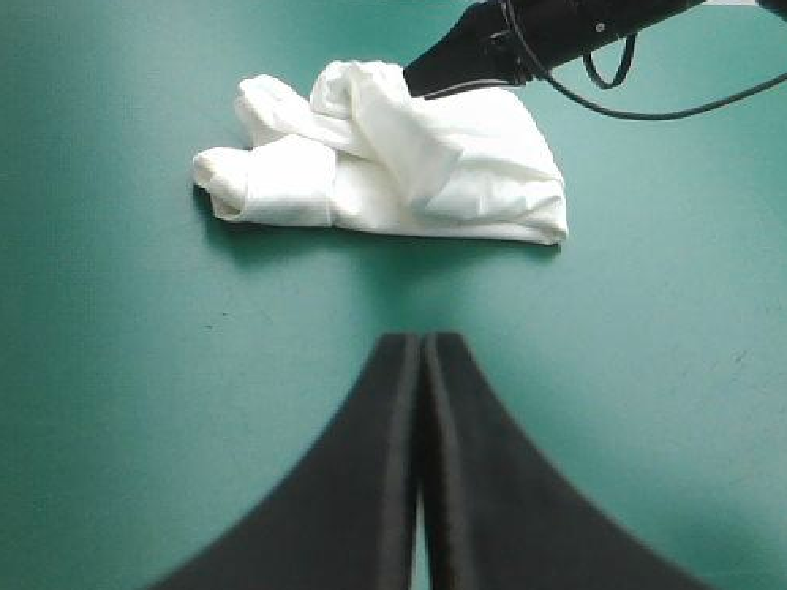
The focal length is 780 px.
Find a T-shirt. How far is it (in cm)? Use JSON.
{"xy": [441, 168], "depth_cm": 57.4}
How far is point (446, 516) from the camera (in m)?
0.07
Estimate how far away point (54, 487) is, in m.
0.42
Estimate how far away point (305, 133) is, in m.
0.62
